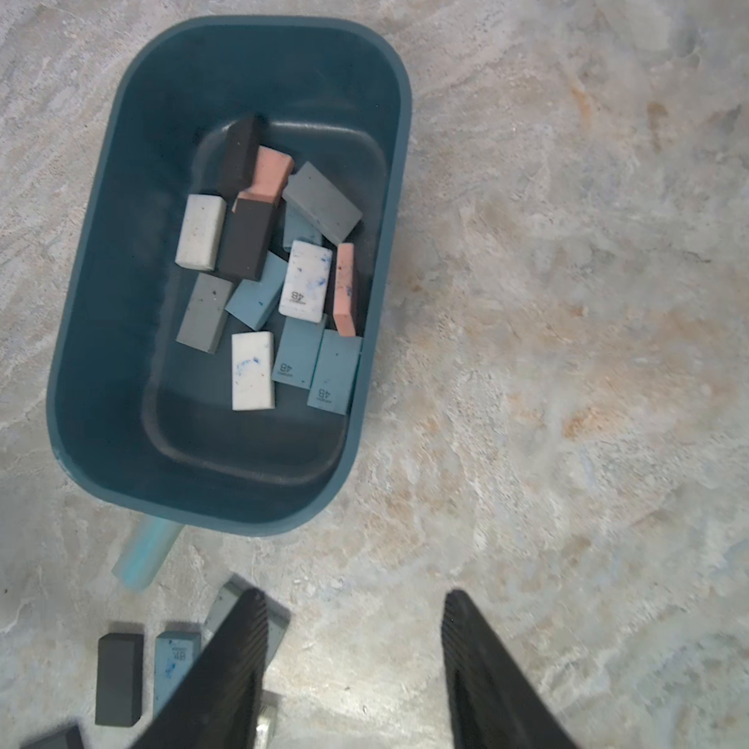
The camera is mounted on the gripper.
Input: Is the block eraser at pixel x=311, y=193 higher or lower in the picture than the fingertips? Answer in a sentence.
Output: The block eraser at pixel x=311, y=193 is higher in the picture.
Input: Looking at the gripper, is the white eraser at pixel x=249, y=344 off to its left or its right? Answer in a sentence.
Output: For the white eraser at pixel x=249, y=344, it's left.
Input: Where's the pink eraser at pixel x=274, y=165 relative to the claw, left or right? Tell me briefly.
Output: Confirmed: left.
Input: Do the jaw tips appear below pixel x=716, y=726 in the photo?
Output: No.
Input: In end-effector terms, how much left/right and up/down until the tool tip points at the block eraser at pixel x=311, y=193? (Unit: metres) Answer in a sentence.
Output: 0.029 m left and 0.066 m up should do it.
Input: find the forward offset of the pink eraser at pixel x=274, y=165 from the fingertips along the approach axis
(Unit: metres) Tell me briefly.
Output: 0.232 m from the fingertips.
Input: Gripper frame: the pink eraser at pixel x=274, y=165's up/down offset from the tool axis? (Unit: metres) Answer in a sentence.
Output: I'd say 0.079 m up.
